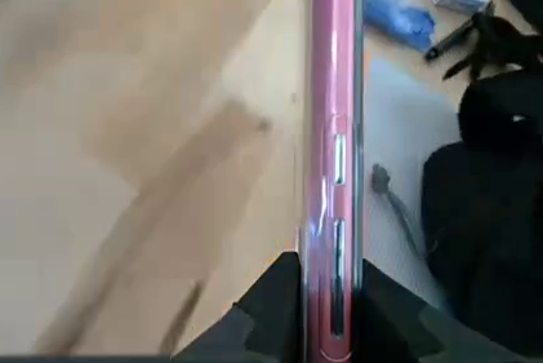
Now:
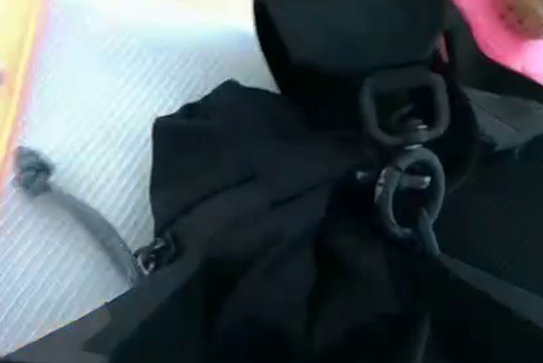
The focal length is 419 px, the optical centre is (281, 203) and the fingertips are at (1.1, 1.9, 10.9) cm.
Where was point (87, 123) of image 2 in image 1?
[389, 156]
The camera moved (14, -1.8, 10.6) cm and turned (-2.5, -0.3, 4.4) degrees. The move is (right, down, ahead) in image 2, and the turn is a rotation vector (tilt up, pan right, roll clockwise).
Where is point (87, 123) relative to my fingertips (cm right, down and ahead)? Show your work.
Same point in image 1: (389, 156)
Lens distortion: small
Corrected for the turn = (389, 156) rotated by (2.5, 0.3, -4.4) degrees = (387, 129)
Parallax in x = 387 − 87 = 300 px
Pixels from centre = 387 − 281 = 106 px
Depth = (focal length × move right − pixels from centre × move ahead) / parallax = (419 × 14 − 106 × 10.6) / 300 = (5866 − 1123.6) / 300 = 4742.4 / 300 = 15.8 cm
Right of the camera = (x − centre x) × depth / focal length = (87 − 281) × 15.8 / 419 = -7.3 cm
Down from the camera = (y − centre y) × depth / focal length = (123 − 203) × 15.8 / 419 = -3.0 cm
Offset = (right, down, depth) − fingertips = (-7.3, -3.0, 15.8) − (1.1, 1.9, 10.9) = (-8.4, -4.9, 4.9) cm
Would closing now pinch that exact spot? no
